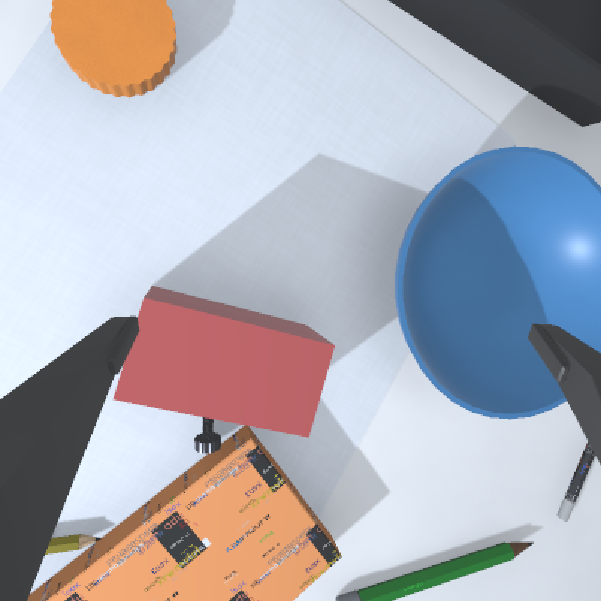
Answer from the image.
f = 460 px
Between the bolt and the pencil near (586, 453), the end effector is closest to the bolt.
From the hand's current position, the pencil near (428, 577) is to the right.
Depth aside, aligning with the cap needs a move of 99 millimeters left and 57 millimeters up.
